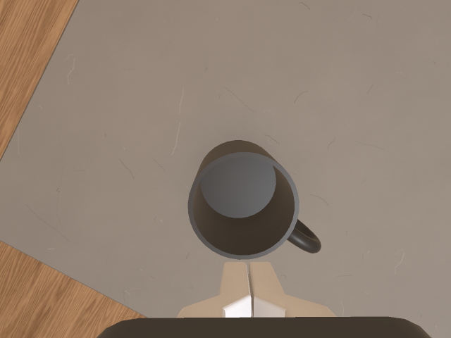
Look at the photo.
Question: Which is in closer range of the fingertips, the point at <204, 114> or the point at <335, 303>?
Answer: the point at <204, 114>

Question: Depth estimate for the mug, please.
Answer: 11.9 in

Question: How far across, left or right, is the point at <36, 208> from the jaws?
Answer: 6.9 in left

